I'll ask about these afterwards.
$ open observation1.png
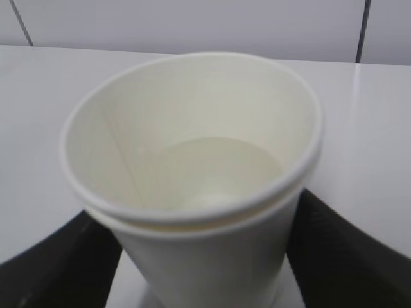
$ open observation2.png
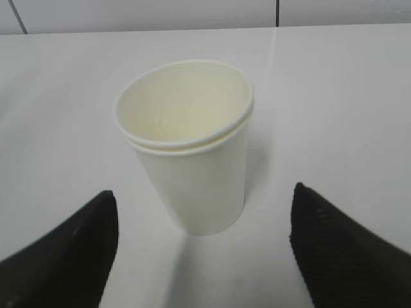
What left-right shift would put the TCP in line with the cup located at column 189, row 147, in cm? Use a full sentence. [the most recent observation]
The lateral shift required before the jaws line up with the cup located at column 189, row 147 is 0.6 cm left.
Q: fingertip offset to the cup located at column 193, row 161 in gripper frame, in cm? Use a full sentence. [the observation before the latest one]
In gripper coordinates, the offset from the fingertips to the cup located at column 193, row 161 is 0.4 cm left, 1.0 cm up and 2.0 cm forward.
